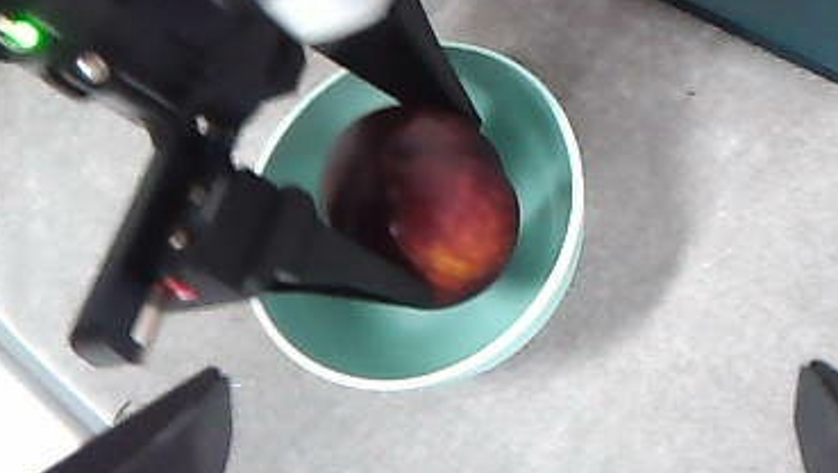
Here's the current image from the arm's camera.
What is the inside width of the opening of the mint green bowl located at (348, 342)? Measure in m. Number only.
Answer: 0.11
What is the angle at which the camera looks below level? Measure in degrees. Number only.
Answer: 61
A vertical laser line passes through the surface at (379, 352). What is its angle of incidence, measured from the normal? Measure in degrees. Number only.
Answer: 57
